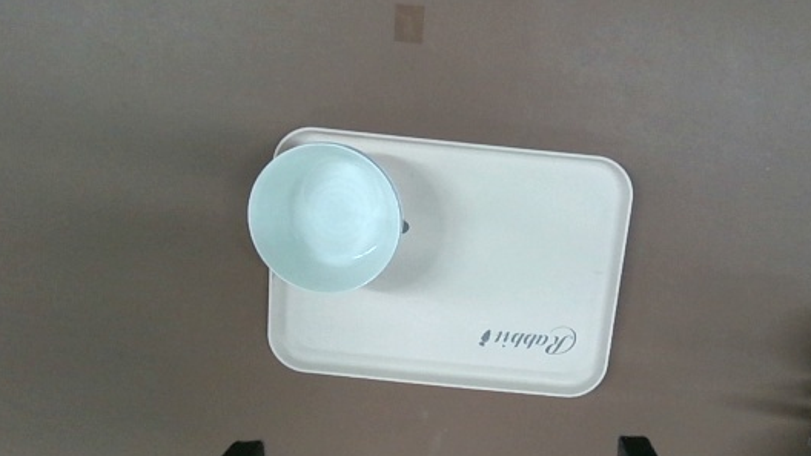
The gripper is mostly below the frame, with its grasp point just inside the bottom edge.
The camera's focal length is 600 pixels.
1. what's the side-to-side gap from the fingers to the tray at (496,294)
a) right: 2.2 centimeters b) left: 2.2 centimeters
a
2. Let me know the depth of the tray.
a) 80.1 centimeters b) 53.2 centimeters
b
